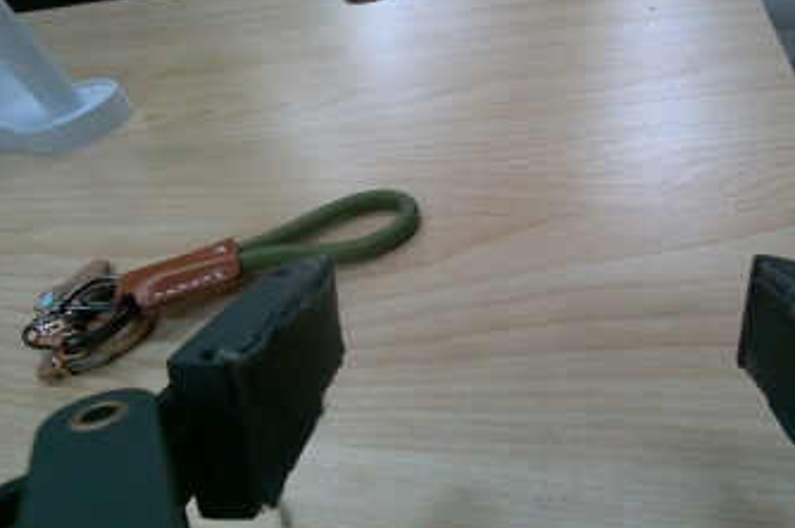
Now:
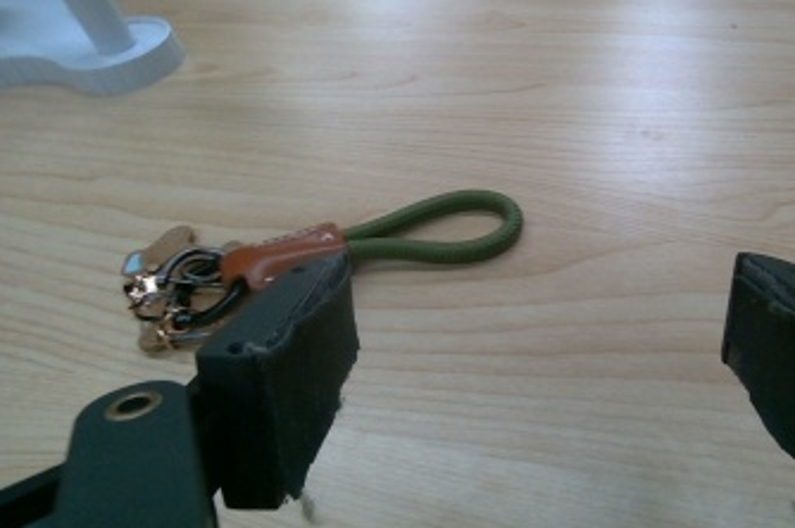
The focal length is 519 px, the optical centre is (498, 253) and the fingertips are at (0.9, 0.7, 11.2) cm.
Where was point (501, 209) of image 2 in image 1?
[397, 205]
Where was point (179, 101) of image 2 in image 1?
[122, 149]
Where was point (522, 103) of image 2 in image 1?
[437, 107]
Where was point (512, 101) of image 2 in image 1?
[428, 106]
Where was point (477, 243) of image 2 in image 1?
[368, 240]
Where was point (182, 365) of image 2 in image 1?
[78, 390]
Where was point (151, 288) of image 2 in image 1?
[56, 319]
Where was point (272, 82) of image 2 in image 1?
[208, 121]
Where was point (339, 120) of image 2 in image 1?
[263, 146]
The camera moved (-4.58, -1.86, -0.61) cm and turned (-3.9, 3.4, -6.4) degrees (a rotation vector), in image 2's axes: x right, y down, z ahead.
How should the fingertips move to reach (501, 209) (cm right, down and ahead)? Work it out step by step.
Match in image 1: (397, 205)
Lens distortion: small
Without the rotation = (397, 205) rotated by (3.9, -3.4, 6.4) degrees = (372, 155)
Parallax in x = 372 − 501 = -129 px
Pixels from centre = 372 − 498 = -126 px
Depth = (focal length × move right − pixels from centre × move ahead) / parallax = (519 × (-4.58) − (-126) × (-0.61)) / (-129) = (-2377.02 − 76.86) / (-129) = -2453.88 / (-129) = 19.0 cm
Right of the camera = (x − centre x) × depth / focal length = (501 − 498) × 19.0 / 519 = 0.1 cm
Down from the camera = (y − centre y) × depth / focal length = (209 − 253) × 19.0 / 519 = -1.6 cm
From the fingertips = (right, down, depth) − fingertips = (0.1, -1.6, 19.0) − (0.9, 0.7, 11.2) = (-0.8, -2.3, 7.8) cm
Between the fingers? no
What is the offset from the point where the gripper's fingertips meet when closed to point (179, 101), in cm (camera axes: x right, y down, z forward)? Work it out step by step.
Match in image 1: (122, 149)
Lens distortion: small
Without the rotation = (122, 149) rotated by (3.9, -3.4, 6.4) degrees = (82, 60)
Parallax in x = 82 − 179 = -97 px
Pixels from centre = 82 − 498 = -416 px
Depth = (focal length × move right − pixels from centre × move ahead) / parallax = (519 × (-4.58) − (-416) × (-0.61)) / (-97) = (-2377.02 − 253.76) / (-97) = -2630.78 / (-97) = 27.1 cm
Right of the camera ≈ -16.8 cm
Down from the camera ≈ -8.1 cm
From the fingertips = (right, down, depth) − fingertips = (-16.8, -8.1, 27.1) − (0.9, 0.7, 11.2) = (-17.7, -8.8, 15.9) cm
Between the fingers? no
